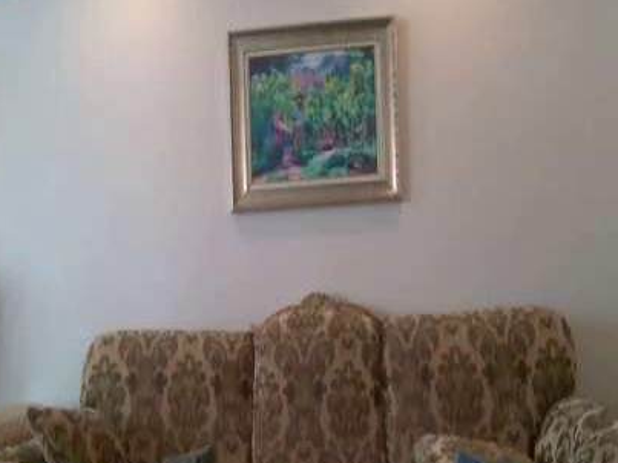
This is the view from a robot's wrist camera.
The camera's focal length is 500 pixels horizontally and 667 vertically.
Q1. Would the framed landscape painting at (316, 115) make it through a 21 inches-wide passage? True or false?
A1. false

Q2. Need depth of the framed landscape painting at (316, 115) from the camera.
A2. approximately 91.6 inches

